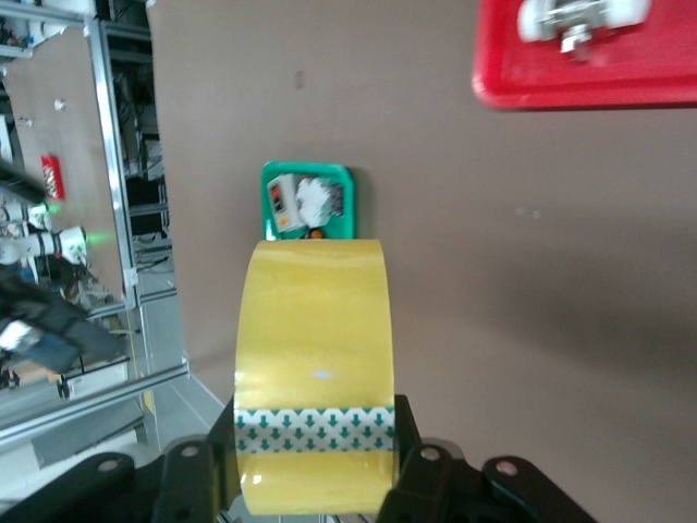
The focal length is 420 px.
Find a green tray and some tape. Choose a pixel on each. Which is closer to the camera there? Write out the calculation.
Green tray: pixel (340, 228), depth ≈ 73.9 cm
Tape: pixel (313, 365), depth ≈ 13.4 cm
Compare the depths: 13.4 < 73.9
Closer: tape
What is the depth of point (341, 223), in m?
0.733
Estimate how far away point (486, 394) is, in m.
0.592
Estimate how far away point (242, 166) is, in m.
0.960
